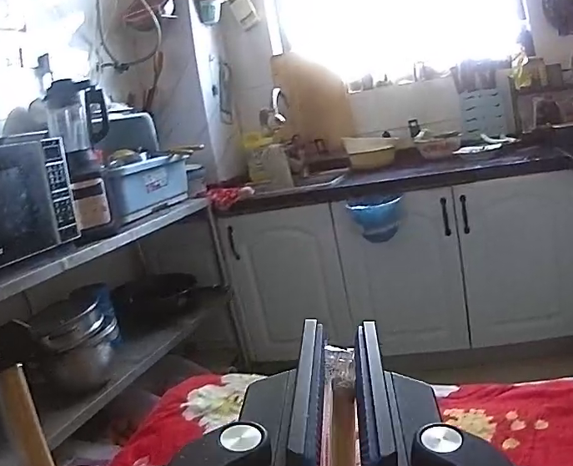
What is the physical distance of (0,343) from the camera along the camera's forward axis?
19.7 centimetres

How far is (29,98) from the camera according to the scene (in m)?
1.525

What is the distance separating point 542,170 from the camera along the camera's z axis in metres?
1.466

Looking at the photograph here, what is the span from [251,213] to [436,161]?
688 mm

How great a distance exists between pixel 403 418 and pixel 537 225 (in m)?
1.623

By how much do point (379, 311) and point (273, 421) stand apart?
5.654ft

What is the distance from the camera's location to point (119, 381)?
1260mm

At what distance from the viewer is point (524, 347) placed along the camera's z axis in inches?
64.92

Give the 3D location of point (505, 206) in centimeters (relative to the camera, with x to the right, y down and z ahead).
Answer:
(69.5, -8.1, 153.0)

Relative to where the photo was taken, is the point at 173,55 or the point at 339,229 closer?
the point at 339,229

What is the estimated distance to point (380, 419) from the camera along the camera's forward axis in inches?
3.36

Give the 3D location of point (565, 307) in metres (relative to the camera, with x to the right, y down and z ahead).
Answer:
(0.942, 0.264, 1.546)

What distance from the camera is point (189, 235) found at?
190.6cm

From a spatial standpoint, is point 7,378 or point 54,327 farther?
point 54,327

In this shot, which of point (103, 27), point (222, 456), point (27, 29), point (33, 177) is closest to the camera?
point (222, 456)

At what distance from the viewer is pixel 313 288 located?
1.818 meters

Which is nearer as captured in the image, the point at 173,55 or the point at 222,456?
the point at 222,456

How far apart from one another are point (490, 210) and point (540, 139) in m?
0.465

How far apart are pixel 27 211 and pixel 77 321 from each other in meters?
0.302

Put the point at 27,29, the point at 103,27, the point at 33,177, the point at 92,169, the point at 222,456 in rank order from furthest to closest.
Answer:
the point at 103,27
the point at 27,29
the point at 92,169
the point at 33,177
the point at 222,456

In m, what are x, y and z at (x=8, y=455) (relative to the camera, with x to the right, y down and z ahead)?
(-0.619, 0.486, 0.929)

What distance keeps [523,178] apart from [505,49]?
78.4 cm

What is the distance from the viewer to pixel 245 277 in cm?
189.1
